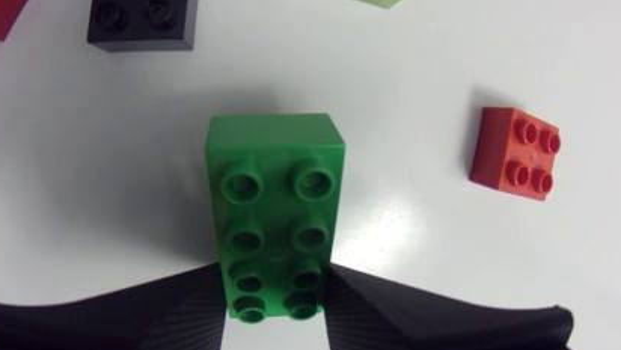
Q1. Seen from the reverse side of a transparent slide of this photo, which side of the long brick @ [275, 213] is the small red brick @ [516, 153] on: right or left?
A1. Left.

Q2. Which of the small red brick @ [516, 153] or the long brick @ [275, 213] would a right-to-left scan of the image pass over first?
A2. The small red brick.

